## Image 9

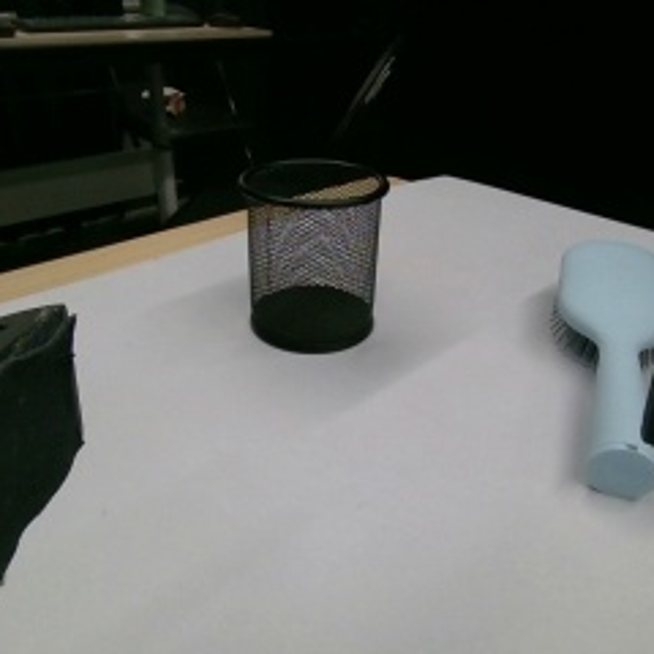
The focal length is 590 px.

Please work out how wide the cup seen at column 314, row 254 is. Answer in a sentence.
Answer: The width of the cup seen at column 314, row 254 is 7.7 cm.
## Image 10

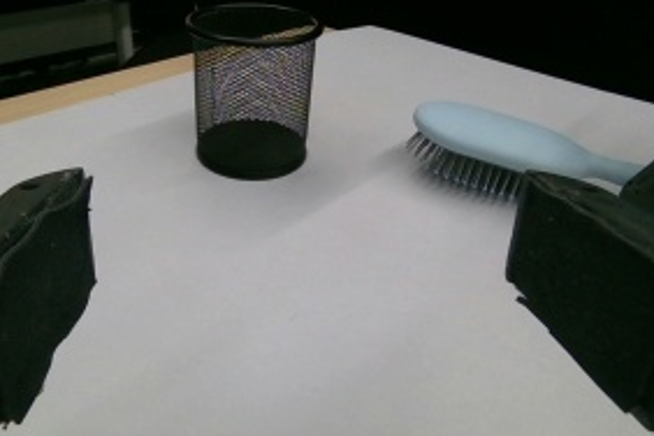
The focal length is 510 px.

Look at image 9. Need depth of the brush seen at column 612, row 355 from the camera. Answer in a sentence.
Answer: Along the camera's viewing axis, the brush seen at column 612, row 355 is 32.0 cm out.
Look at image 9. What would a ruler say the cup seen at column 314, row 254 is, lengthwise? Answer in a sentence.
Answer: The span of the cup seen at column 314, row 254 along its longest direction is 12.7 cm.
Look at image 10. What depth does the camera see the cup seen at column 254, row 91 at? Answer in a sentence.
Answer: The distance from the camera to the cup seen at column 254, row 91 comes out to 31.5 cm.
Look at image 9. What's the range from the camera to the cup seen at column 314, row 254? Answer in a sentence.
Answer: Seen from the camera, the cup seen at column 314, row 254 lies at a depth of 33.7 cm.
